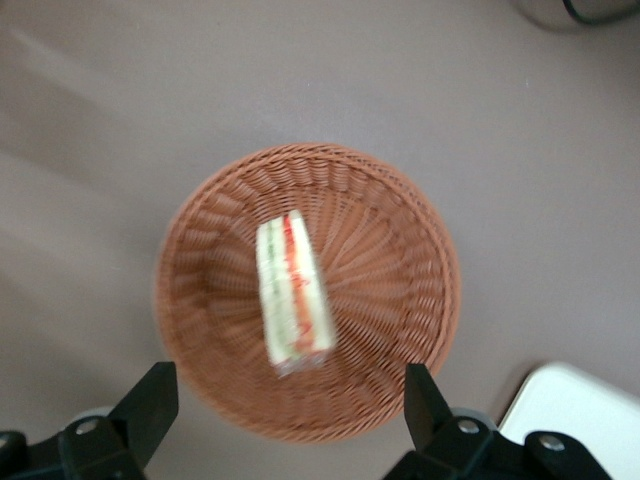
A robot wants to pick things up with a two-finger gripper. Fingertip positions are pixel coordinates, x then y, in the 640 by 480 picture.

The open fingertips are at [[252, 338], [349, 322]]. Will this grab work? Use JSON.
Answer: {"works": true}

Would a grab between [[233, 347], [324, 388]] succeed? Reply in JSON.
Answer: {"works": false, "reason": "slips"}

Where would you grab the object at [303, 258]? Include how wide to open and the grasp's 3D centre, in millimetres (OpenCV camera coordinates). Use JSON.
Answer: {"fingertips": [[259, 326], [334, 306]], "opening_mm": 65, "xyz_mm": [-21, 59, 325]}

